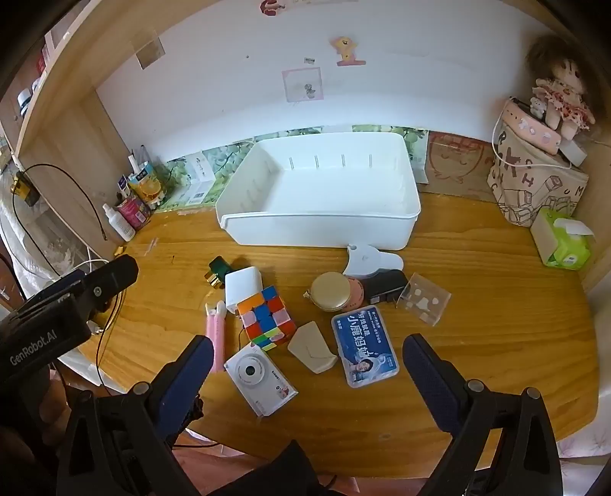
- Answer this for the image: the blue-labelled case near <365, 345> closer to the camera than the white charger block near <243, 288>?
- yes
- Camera-to-green bottle near <218, 269> range? Reply in plain English.
- From where the picture was taken, the green bottle near <218, 269> is about 34.3 cm away.
- How far is the beige pouch near <311, 345> from me, looking through this camera? Reply in plain English.
- Relative to the camera, the beige pouch near <311, 345> sits at a depth of 26.7 cm.
- Give me the difference in range between the empty white bin near <321, 191> and the pink roller near <216, 336>, the first being farther. Reply in plain English.
- In this image, the empty white bin near <321, 191> is behind the pink roller near <216, 336> by roughly 15.4 cm.
